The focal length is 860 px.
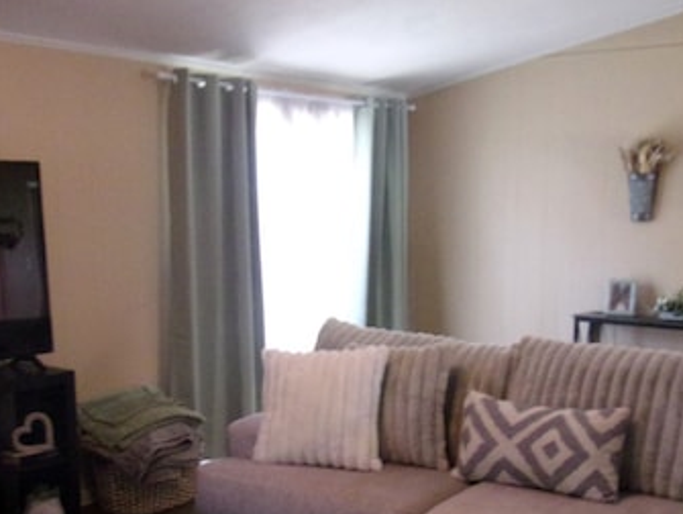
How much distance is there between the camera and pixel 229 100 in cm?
438

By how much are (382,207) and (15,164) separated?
2.57 metres

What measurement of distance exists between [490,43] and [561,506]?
307 centimetres

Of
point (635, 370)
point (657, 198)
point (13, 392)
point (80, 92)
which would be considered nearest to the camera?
point (635, 370)

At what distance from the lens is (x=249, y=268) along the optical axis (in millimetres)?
4416

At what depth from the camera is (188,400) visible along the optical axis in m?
4.16

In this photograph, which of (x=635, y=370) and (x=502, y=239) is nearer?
(x=635, y=370)

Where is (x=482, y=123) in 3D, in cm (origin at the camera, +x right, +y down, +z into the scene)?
(89, -84, 556)

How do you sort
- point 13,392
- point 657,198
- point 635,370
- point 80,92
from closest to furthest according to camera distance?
point 635,370 < point 13,392 < point 80,92 < point 657,198

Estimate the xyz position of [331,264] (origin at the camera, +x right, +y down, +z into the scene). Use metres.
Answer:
(-0.06, 0.05, 5.12)

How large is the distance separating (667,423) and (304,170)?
2.82m

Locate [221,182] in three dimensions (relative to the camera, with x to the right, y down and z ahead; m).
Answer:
(-0.58, -0.36, 4.30)

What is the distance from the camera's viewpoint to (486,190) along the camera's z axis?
5573 millimetres

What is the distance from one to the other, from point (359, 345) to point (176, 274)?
1.19 metres

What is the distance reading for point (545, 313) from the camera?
5.35m

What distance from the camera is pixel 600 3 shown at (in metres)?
4.42

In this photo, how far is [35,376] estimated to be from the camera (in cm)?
332

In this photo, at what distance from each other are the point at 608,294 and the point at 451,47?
5.54 feet

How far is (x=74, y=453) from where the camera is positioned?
343 centimetres

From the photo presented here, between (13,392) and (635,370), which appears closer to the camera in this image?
(635,370)

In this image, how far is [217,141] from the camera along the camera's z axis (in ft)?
14.0

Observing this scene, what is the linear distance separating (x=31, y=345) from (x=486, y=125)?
322 centimetres
